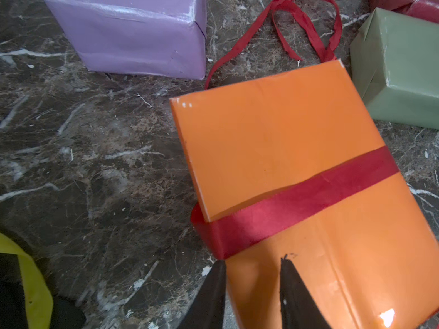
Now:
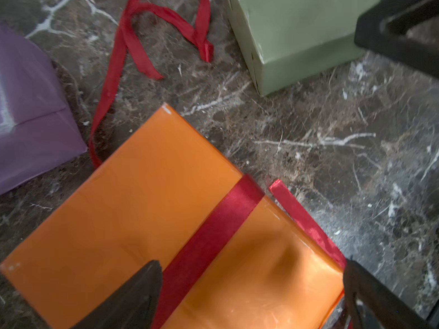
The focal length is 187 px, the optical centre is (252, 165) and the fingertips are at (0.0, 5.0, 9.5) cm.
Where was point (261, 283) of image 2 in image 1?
[386, 242]
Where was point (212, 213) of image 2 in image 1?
[361, 156]
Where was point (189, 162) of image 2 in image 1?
[348, 109]
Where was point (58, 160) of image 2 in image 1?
[181, 72]
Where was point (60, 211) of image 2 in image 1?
[232, 87]
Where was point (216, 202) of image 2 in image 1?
[365, 150]
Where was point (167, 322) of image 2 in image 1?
[299, 224]
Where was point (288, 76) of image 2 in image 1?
[390, 112]
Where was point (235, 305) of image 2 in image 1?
[356, 250]
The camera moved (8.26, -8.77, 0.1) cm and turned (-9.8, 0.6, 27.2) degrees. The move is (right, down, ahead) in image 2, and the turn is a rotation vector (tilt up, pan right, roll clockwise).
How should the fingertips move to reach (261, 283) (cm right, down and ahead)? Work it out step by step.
In image 1: (386, 242)
Lens distortion: small
With the camera's turn undone = (386, 242) rotated by (9.8, -0.6, -27.2) degrees = (392, 142)
Parallax in y = 142 - 283 = -141 px
Pixels from centre = 142 - 165 = -23 px
Depth = (focal length * move down - pixels from centre * move ahead) / parallax = (187 * (-8.77) - (-23) * 0.1) / (-141) = (-1639.99 - (-2.3)) / (-141) = -1637.69 / (-141) = 11.6 cm
Right of the camera ~ 0.6 cm
Down from the camera ~ 6.8 cm
From the fingertips = (right, down, depth) - fingertips = (0.6, 6.8, 11.6) - (0.0, 5.0, 9.5) = (0.6, 1.8, 2.1) cm
Is that point where the fingertips would close? no
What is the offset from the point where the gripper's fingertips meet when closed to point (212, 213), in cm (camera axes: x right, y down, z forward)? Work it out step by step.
In image 1: (361, 156)
Lens distortion: small
With the camera's turn undone = (361, 156) rotated by (9.8, -0.6, -27.2) degrees = (339, 74)
Parallax in y = 74 - 213 = -139 px
Pixels from centre = 74 - 165 = -91 px
Depth = (focal length * move down - pixels from centre * move ahead) / parallax = (187 * (-8.77) - (-91) * 0.1) / (-139) = (-1639.99 - (-9.1)) / (-139) = -1630.89 / (-139) = 11.7 cm
Right of the camera ~ -2.5 cm
Down from the camera ~ 2.8 cm
From the fingertips = (right, down, depth) - fingertips = (-2.5, 2.8, 11.7) - (0.0, 5.0, 9.5) = (-2.5, -2.2, 2.2) cm
Is that point where the fingertips would close? no
